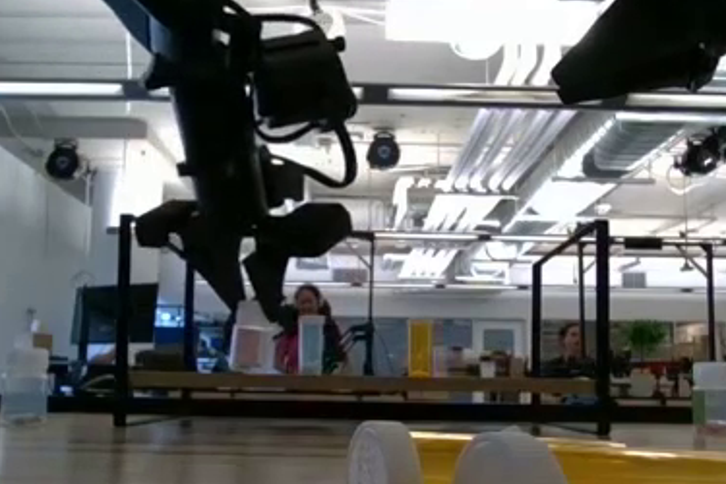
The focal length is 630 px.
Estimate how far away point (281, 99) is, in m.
0.479
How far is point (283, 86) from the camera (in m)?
0.476
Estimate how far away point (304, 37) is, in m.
0.504
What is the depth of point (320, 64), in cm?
48.5
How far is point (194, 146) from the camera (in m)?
0.478
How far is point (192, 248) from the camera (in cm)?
54.1
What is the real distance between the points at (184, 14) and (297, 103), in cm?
9.9
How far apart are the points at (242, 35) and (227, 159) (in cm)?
8.8
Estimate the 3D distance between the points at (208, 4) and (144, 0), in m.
0.045
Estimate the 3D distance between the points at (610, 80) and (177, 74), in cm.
29.5
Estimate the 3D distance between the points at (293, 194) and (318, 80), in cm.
10.6
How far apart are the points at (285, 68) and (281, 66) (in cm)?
0.3
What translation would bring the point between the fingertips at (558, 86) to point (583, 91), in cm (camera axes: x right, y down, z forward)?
2.0, 0.0, 1.0
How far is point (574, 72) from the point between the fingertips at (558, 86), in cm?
2.6
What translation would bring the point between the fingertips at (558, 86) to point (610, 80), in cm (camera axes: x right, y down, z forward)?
3.5, -0.6, 0.6
